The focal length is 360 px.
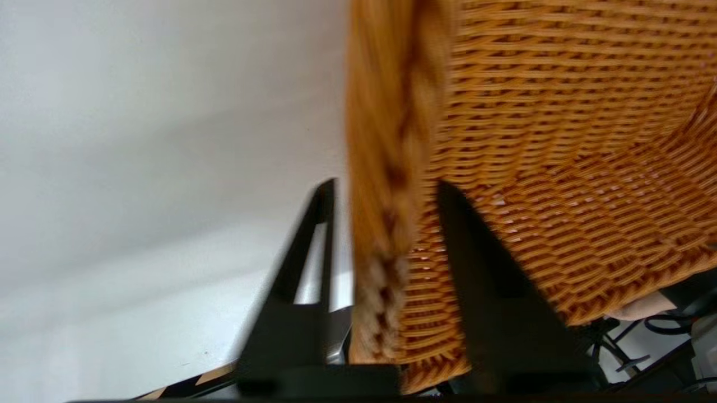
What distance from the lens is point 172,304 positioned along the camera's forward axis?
0.643 ft

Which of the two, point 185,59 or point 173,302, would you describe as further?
point 173,302

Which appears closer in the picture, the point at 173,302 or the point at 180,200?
the point at 180,200

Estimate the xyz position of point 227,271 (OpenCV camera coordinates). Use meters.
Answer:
(-0.074, 0.035, 0.194)

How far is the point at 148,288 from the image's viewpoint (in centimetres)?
18.2

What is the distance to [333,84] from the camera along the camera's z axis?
14.2 centimetres

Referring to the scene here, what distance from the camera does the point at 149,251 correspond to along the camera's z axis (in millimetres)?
166

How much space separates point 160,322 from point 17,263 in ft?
0.247

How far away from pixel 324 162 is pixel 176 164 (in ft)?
0.200

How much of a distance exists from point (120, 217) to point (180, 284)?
5.3 cm

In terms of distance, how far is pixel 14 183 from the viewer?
12.6cm

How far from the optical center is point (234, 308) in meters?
0.217

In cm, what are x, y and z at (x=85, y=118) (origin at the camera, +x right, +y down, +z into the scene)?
(-9.3, -2.9, 12.0)

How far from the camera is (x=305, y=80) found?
137mm

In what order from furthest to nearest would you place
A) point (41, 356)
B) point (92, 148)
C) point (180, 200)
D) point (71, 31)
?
point (41, 356) → point (180, 200) → point (92, 148) → point (71, 31)

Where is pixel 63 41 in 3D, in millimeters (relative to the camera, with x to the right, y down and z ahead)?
(-87, -48, 104)

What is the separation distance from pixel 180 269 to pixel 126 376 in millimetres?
106

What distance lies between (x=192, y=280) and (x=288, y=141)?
95 millimetres

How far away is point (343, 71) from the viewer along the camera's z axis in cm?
13.9

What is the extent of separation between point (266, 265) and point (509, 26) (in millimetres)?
165

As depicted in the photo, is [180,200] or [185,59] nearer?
[185,59]

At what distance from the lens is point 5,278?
0.150 m

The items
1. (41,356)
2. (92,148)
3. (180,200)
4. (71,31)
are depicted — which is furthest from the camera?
(41,356)
